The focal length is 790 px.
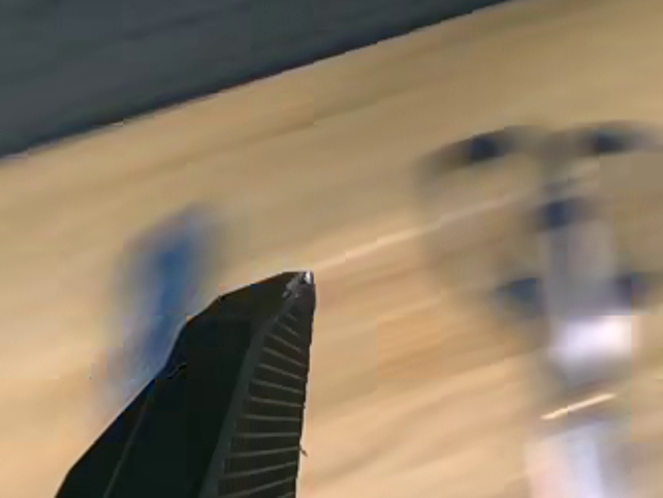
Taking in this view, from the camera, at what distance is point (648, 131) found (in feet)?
0.928

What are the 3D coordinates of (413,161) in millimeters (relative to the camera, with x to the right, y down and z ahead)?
(33, -34, 304)

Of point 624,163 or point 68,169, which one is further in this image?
point 68,169

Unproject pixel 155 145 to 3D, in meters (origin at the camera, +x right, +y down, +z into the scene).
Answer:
(-0.072, -0.043, 0.337)

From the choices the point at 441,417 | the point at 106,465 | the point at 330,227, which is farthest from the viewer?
the point at 330,227

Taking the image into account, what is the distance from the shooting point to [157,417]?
75 mm

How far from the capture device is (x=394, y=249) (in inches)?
11.27

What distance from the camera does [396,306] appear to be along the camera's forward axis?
0.899ft

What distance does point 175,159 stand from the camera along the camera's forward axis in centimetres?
33.0

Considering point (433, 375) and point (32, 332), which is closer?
point (433, 375)

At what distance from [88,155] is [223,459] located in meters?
0.292

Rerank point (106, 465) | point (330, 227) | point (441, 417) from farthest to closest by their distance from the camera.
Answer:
point (330, 227)
point (441, 417)
point (106, 465)

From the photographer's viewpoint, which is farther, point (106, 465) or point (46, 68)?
point (46, 68)

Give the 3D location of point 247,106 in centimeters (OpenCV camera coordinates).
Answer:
(-3.5, -6.1, 33.8)

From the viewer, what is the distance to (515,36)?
0.324m

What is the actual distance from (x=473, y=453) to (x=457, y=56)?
16.9cm

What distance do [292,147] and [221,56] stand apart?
51 mm

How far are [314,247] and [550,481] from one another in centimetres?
11.9

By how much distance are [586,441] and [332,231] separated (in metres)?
0.119

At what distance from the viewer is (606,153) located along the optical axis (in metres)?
0.283

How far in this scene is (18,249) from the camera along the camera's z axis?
1.062 ft

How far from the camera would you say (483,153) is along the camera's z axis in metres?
0.297

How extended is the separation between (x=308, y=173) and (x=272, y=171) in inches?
0.58
